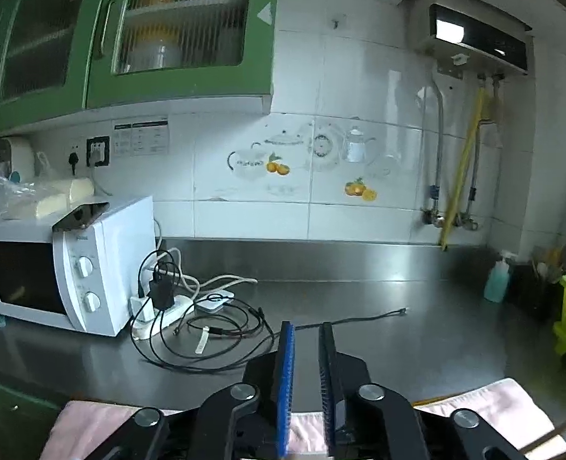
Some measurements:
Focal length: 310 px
Relative to the camera, the point at (150,118) sits at a depth of 790 mm.
Relative to the camera, the point at (504,301) sits at a depth of 779 mm.
Relative to the camera, the point at (481,156) sits at a depth of 842 mm.
Relative to the camera, the point at (502,262) sits at a depth of 772 mm.
Relative to the camera, the point at (515,55) sits at a depth of 592 mm.
Relative to the camera, the point at (561,334) sits at a depth of 483 mm.
